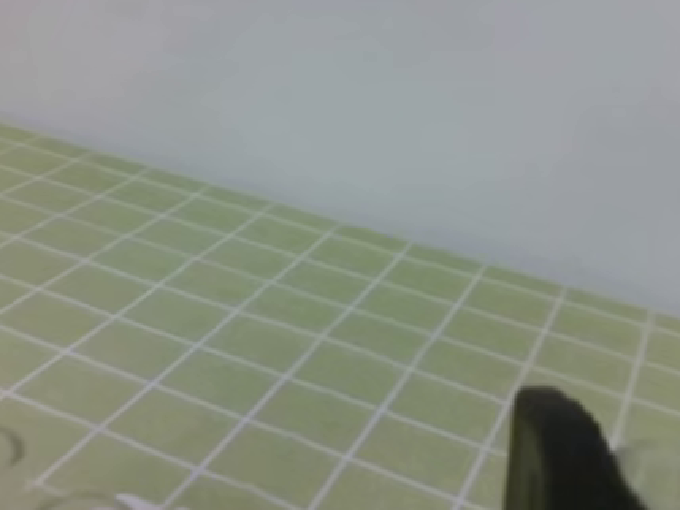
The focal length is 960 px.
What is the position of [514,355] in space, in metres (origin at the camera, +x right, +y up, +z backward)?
(0.092, -0.053, -0.518)

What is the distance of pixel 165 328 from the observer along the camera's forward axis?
1.574ft

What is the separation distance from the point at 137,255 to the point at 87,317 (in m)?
0.079

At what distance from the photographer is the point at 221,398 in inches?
17.12

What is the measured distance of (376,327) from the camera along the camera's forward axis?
20.60 inches

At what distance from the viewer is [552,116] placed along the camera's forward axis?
0.560 m

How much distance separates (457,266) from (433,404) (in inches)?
6.51

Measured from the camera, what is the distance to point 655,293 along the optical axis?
1.915 feet

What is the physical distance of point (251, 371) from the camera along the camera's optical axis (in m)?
0.460

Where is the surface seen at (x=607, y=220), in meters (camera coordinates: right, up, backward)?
(0.155, 0.020, -0.576)

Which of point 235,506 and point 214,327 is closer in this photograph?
point 235,506

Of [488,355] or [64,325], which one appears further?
[488,355]

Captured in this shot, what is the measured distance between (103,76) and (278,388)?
1.033ft

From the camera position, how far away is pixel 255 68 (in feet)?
2.025

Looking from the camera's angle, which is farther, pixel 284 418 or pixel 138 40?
pixel 138 40

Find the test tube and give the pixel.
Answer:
(671,480)

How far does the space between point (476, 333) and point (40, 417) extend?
0.799ft

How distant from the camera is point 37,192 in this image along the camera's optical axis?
0.602 metres
